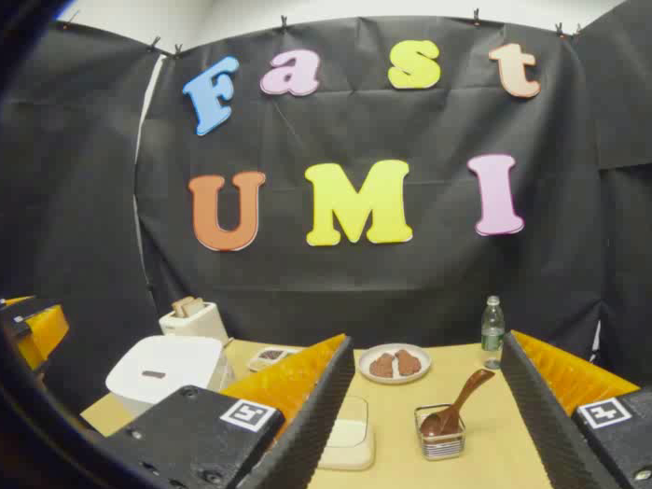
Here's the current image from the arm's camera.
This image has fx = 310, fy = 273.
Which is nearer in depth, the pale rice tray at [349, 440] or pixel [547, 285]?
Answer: pale rice tray at [349, 440]
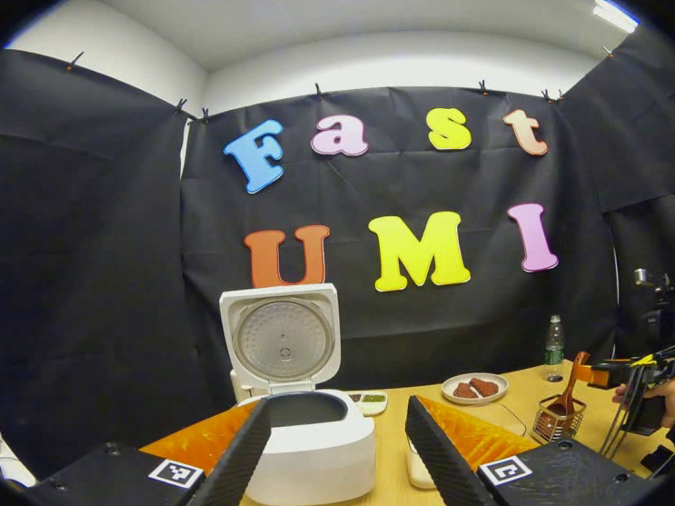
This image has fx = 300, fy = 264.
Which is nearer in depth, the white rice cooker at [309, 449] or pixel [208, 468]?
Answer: pixel [208, 468]
